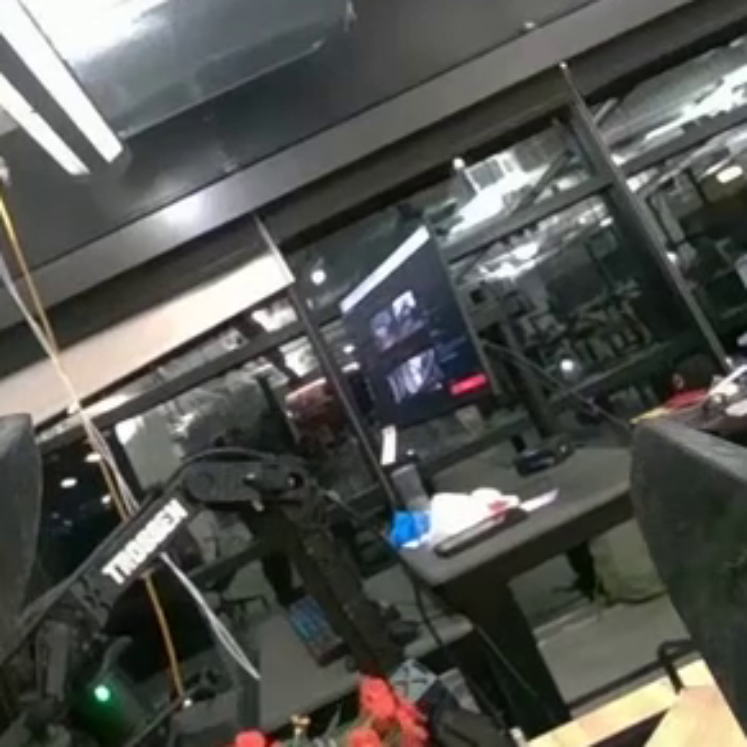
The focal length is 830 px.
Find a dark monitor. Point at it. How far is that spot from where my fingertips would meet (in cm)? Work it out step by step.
Where the fingertips would meet: pixel (354, 449), depth ~ 10.9 cm
Dark monitor: pixel (406, 327), depth ~ 159.7 cm
Ahead = object depth - fingertip depth = 159.7 - 10.9 = 148.8 cm
Right of the fingertips ~ 24.5 cm
Down from the fingertips ~ 1.8 cm
Total distance = sqrt(ahead**2 + right**2 + down**2) = sqrt(148.8**2 + 24.5**2 + 1.8**2) = 150.8 cm
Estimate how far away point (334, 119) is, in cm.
357.8
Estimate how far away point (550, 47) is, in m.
3.493
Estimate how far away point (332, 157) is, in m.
3.545
